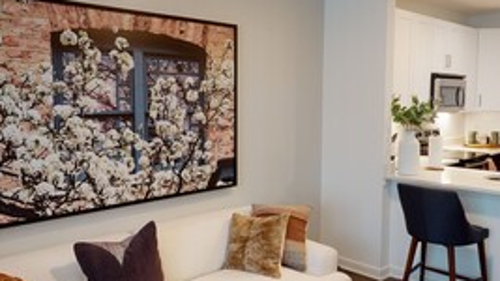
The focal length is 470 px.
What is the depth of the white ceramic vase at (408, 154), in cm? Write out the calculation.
Opposite edges: (409, 129), (407, 174)
Real size ≈ 36.0 cm
Apparent size = √((409 - 407)² + (174 - 129)²) = 45 px
Depth = focal length · real size / apparent size = 470 · 36.0 / 45 = 376.0 cm
